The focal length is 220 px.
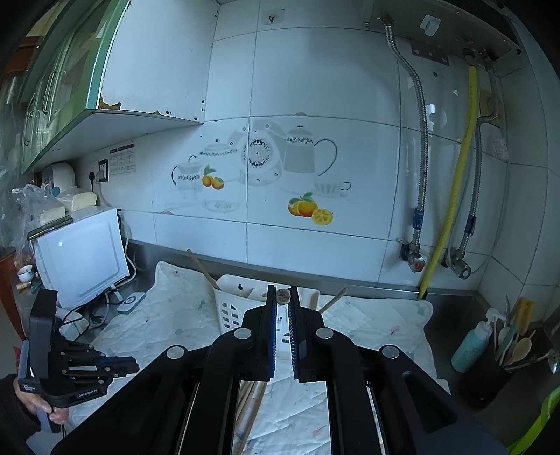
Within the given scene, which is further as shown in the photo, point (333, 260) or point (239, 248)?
point (239, 248)

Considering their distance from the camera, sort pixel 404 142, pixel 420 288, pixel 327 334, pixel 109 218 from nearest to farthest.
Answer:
1. pixel 327 334
2. pixel 404 142
3. pixel 420 288
4. pixel 109 218

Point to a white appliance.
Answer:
(81,259)

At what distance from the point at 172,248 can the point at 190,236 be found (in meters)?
0.096

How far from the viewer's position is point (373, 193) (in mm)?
415

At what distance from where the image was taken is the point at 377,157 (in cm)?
39.0

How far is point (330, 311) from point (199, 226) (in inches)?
15.93

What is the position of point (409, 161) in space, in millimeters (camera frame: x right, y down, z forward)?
(272, -160, 371)

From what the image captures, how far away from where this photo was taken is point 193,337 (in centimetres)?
42.0

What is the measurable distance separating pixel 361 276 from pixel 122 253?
28.22 inches

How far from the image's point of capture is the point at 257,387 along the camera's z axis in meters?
0.319

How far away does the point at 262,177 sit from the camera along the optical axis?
46.7cm

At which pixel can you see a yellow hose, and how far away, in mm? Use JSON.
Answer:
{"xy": [452, 203], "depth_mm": 327}

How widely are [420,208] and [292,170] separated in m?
0.281

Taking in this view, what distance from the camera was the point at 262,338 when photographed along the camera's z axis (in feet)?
0.254

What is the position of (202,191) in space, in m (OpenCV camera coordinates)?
(-0.197, -0.118, 0.519)

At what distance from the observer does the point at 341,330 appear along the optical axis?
468mm

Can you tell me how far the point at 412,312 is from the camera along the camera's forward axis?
1.408ft

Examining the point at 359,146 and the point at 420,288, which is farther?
the point at 420,288
